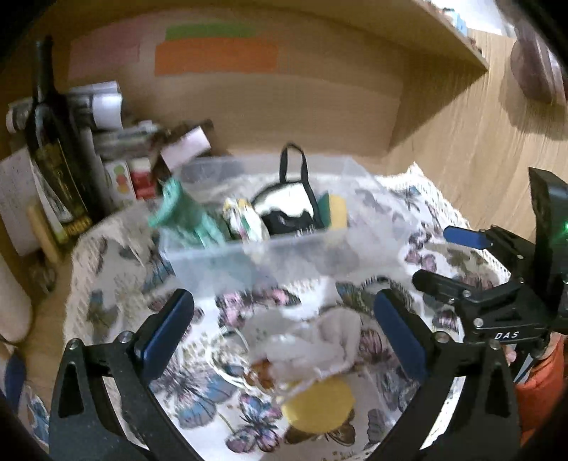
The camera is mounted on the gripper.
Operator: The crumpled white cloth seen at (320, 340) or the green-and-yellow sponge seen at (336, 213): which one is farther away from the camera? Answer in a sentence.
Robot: The green-and-yellow sponge is deeper.
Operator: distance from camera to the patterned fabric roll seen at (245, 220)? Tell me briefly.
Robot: Around 19.2 cm.
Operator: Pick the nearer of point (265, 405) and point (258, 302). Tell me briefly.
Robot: Should be point (265, 405).
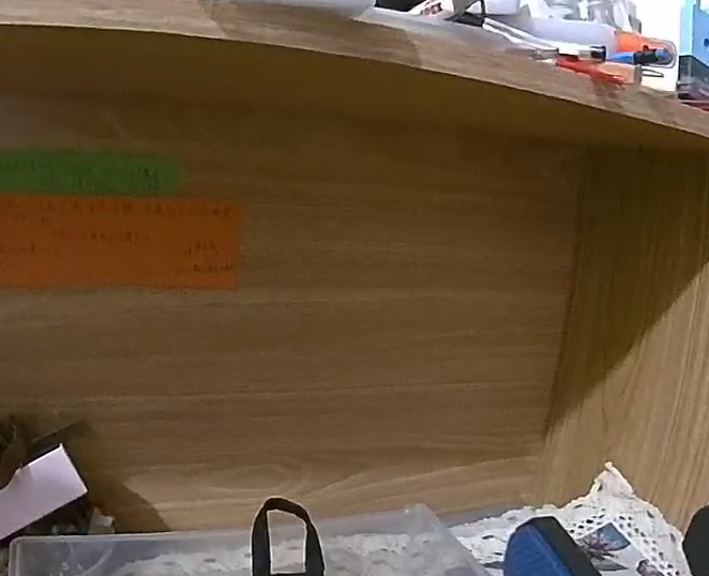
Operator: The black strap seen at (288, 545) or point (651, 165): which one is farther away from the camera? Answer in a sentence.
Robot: Point (651, 165) is deeper.
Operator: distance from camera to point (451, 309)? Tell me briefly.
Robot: Around 54.5 cm.
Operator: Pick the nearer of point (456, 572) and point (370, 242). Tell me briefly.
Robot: Should be point (456, 572).
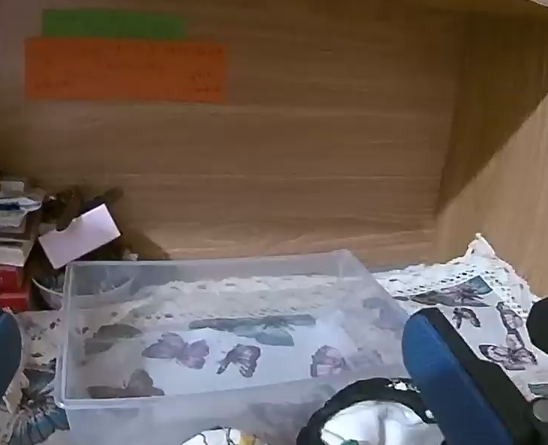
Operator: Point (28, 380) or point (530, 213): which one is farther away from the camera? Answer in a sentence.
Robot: Point (530, 213) is deeper.
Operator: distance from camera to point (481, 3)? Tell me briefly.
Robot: Around 37.5 cm.
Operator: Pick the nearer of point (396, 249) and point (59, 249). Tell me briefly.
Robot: Should be point (59, 249).
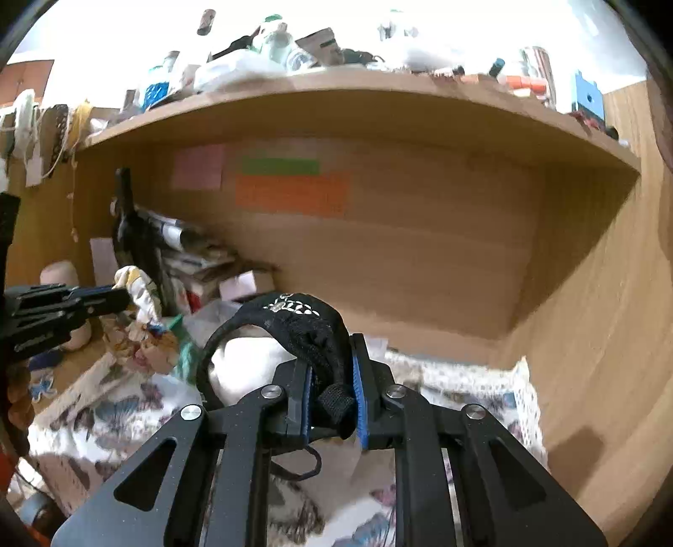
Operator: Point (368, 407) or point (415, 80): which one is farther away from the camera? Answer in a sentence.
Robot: Point (415, 80) is deeper.
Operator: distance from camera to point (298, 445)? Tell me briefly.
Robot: Around 6.3 cm.
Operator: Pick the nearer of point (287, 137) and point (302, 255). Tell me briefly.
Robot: Should be point (287, 137).
